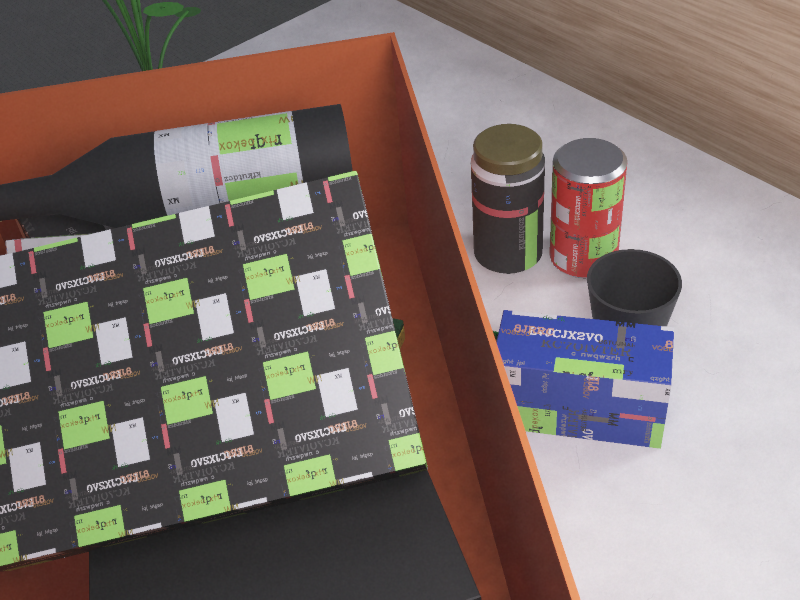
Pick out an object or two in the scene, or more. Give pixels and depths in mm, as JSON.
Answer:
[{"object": "box", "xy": [588, 376], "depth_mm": 787}, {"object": "cup", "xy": [633, 287], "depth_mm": 909}]

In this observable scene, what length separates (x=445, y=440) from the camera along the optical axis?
0.849 metres

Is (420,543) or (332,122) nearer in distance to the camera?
(420,543)

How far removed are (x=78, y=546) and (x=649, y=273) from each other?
527 mm

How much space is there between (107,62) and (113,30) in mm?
165

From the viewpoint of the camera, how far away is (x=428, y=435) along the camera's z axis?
0.854 meters

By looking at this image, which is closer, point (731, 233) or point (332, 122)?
point (332, 122)

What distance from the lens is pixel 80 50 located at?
8.805 feet

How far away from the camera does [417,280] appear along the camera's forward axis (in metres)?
0.990

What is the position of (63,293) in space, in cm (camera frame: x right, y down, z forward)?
(-21.4, -0.4, 65.0)

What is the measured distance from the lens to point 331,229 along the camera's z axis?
2.136 ft

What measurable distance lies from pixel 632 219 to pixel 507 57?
0.339 metres

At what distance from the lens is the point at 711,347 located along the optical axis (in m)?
0.903

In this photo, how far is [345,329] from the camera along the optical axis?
63.5cm

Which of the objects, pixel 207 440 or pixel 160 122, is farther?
pixel 160 122

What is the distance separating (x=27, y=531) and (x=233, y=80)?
0.449 meters

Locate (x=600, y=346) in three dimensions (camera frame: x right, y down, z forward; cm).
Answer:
(15.8, 3.7, 80.7)

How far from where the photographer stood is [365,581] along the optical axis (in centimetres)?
59.6
